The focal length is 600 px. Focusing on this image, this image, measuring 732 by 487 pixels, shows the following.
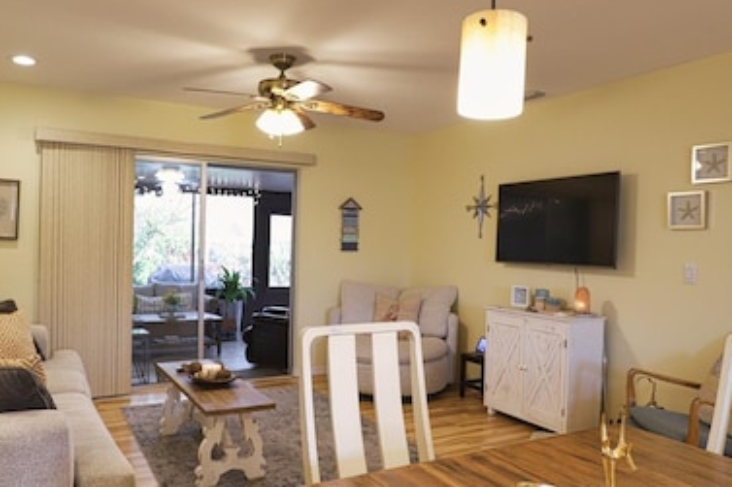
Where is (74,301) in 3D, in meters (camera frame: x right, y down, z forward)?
(-2.36, 0.47, 4.72)

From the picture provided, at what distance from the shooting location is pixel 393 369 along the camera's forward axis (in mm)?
1854

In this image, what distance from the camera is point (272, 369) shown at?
6003 mm

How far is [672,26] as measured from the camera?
330cm

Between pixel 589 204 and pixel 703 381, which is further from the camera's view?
pixel 589 204

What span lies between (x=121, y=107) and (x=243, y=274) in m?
1.95

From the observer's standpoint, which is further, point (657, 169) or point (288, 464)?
point (657, 169)

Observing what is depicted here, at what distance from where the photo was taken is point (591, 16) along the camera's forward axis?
3.17m

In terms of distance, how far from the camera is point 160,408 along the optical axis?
447cm

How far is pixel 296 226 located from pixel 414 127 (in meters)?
1.54

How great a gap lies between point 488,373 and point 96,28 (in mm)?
3655

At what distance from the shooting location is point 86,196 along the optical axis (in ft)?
15.6

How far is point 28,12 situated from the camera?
3105mm

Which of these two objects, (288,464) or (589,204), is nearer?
(288,464)

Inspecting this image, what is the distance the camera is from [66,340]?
4679 millimetres

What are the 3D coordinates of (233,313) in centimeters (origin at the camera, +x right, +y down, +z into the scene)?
(-141, 74, 631)

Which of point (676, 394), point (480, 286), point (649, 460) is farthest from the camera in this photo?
point (480, 286)

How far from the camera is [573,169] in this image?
473 centimetres

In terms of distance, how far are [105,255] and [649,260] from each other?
409 cm

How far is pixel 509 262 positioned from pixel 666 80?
183cm

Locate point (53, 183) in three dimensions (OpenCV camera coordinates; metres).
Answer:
(-2.49, -0.48, 4.63)

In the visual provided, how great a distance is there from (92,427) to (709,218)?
3644mm

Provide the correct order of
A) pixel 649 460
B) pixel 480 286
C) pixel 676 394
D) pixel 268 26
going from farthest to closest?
pixel 480 286, pixel 676 394, pixel 268 26, pixel 649 460
